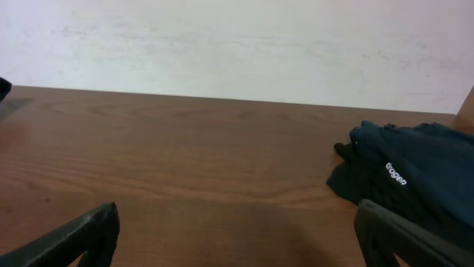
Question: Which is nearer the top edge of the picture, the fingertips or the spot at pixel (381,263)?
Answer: The fingertips.

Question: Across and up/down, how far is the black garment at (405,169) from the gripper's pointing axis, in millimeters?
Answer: Right: 227 millimeters / down: 106 millimeters.

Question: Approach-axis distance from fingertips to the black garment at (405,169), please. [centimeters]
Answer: About 19.9 centimeters.

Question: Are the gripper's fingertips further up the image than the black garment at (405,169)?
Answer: No.

